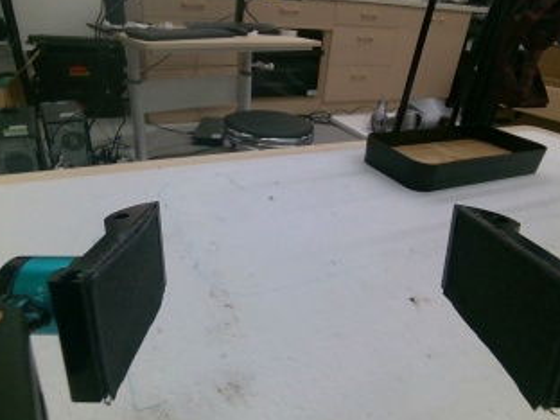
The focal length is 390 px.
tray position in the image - (460, 169)
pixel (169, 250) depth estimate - 0.276 metres
